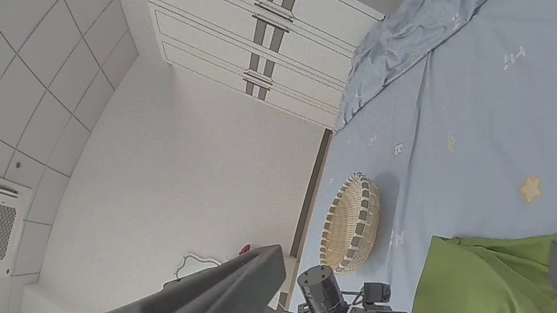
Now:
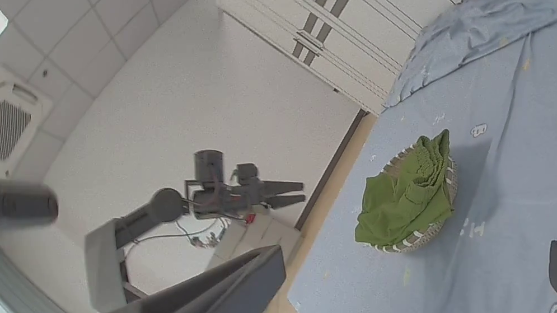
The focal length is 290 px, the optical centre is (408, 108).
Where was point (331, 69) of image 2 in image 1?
[285, 99]
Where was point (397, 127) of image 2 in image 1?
[346, 149]
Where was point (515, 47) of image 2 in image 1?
[420, 66]
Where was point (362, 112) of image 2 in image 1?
[327, 131]
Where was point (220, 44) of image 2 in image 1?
[177, 95]
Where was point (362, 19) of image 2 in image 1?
[300, 50]
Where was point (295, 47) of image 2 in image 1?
[247, 86]
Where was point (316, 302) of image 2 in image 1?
out of view
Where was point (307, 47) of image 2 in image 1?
[257, 84]
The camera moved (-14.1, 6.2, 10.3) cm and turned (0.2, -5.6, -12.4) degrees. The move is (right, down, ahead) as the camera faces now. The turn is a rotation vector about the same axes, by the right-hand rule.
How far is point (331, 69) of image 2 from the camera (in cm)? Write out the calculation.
In image 1: (285, 99)
Lens distortion: too large to triangulate
Estimated depth ≈ 239.5 cm
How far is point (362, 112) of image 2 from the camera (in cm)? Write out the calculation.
In image 1: (327, 131)
Lens distortion: small
Corrected for the turn = (327, 131) rotated by (-0.2, 5.6, 12.4) degrees = (354, 117)
Shift in x = 354 - 362 = -8 px, too small to triangulate
Estimated depth ≈ 395.6 cm
